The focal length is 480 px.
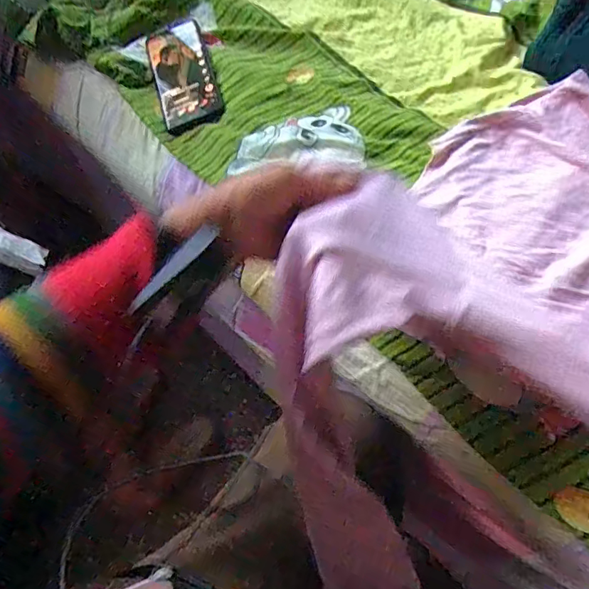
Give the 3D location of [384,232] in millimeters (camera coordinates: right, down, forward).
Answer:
(63, -43, 334)

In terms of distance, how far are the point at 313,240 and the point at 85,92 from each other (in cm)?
50.3

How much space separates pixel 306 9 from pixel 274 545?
25.82 inches

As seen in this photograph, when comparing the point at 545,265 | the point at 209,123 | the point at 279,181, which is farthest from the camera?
the point at 209,123

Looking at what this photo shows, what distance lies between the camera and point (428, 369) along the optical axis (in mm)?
428

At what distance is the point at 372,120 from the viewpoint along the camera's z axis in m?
0.547

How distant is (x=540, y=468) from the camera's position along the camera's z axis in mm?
380

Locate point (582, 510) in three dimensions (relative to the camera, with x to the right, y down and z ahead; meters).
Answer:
(0.218, 0.163, 0.363)

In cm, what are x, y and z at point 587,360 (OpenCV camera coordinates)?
(16.9, 3.8, 27.7)

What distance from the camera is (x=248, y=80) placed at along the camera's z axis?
59.1 cm

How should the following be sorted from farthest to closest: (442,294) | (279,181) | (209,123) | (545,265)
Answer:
1. (209,123)
2. (545,265)
3. (279,181)
4. (442,294)

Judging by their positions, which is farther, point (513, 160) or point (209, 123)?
point (209, 123)

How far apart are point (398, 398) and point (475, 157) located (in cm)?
25.9

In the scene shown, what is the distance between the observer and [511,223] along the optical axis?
0.451m

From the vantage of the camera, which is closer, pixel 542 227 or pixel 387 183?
pixel 387 183

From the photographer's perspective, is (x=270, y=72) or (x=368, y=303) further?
(x=270, y=72)

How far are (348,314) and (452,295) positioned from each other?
0.067 metres

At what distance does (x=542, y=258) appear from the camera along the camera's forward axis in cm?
42.7

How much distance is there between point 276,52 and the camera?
0.614 metres

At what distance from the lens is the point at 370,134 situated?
1.769 ft

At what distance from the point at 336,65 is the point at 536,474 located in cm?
50.2

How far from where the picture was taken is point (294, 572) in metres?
0.392

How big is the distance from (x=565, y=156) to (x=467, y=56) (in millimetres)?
199
